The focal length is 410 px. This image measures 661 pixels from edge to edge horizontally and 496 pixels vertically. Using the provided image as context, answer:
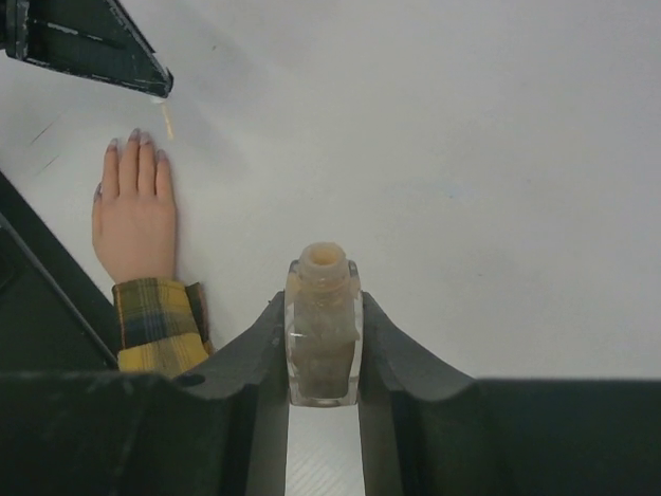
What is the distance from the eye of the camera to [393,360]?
0.087 metres

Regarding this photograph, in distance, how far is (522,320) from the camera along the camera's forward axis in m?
0.345

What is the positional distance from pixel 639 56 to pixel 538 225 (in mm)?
199

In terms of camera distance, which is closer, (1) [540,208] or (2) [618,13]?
(1) [540,208]

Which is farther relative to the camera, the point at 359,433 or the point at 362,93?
the point at 362,93

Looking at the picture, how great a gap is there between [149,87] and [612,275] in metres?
0.387

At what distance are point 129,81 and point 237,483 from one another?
10.64 inches

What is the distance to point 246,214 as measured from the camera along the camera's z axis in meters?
0.410

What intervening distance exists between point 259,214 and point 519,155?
25.3 cm

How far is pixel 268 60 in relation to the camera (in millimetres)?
456

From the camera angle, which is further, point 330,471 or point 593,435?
point 330,471

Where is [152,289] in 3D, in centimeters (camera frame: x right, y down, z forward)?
(-15.0, 3.5, 34.7)

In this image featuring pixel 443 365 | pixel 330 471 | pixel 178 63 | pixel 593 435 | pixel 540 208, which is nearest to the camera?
pixel 593 435

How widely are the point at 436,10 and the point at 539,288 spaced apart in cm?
31.0

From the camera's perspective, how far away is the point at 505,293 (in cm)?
35.4

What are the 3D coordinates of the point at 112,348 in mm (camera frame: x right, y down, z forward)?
(-208, 96, 389)

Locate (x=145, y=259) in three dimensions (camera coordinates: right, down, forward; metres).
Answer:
(-0.169, 0.011, 0.375)

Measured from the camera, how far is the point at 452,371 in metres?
0.081

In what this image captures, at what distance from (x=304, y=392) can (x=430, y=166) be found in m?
0.324

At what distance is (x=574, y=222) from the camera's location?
0.362 meters

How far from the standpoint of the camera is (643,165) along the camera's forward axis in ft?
1.202

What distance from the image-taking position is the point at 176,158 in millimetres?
439

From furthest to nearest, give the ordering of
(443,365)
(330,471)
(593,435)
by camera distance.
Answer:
(330,471) → (443,365) → (593,435)
